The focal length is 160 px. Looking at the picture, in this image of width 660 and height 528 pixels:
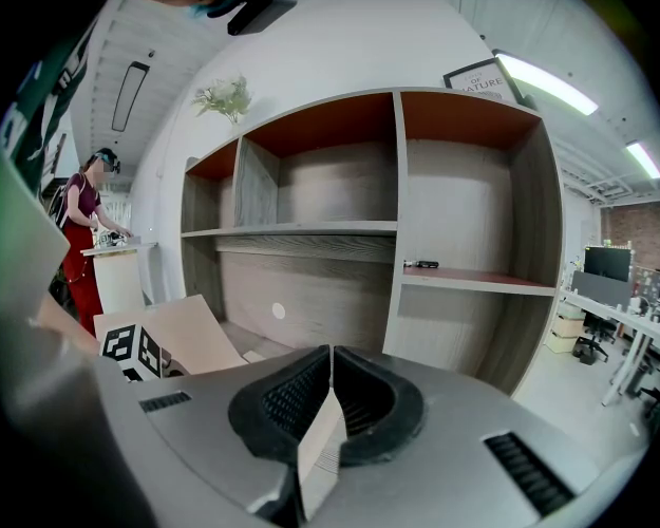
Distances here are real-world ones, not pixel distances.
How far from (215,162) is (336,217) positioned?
0.394 meters

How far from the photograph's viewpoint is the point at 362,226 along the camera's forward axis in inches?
7.90

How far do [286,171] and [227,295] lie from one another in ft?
1.557

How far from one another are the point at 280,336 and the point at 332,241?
334 millimetres

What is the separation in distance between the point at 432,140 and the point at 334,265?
35.3 centimetres

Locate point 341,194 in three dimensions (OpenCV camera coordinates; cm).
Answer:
(2.6, -15.6, 34.5)

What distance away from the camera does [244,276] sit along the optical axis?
0.482m

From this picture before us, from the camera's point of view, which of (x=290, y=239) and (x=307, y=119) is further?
(x=290, y=239)

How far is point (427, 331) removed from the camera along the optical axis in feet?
1.002

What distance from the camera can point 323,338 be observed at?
1.306 feet

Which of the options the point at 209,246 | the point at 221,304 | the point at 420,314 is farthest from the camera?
the point at 221,304

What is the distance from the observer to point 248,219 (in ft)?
1.082

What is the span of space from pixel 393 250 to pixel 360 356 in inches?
9.88

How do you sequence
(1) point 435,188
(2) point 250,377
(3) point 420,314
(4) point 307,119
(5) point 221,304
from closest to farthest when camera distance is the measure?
(2) point 250,377 → (4) point 307,119 → (1) point 435,188 → (3) point 420,314 → (5) point 221,304

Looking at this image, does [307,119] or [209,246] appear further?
[209,246]

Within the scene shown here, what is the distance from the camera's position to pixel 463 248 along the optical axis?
26.3 centimetres

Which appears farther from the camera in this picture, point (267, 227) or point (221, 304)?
point (221, 304)

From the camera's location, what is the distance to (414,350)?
0.319 m

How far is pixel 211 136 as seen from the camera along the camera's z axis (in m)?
0.531

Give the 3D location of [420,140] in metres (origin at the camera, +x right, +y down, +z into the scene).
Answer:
(0.192, -0.263, 0.263)

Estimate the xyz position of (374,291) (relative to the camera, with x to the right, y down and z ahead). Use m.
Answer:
(0.096, 0.061, 0.336)

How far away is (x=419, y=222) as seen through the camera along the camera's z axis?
289 mm

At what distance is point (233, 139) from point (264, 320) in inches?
19.72
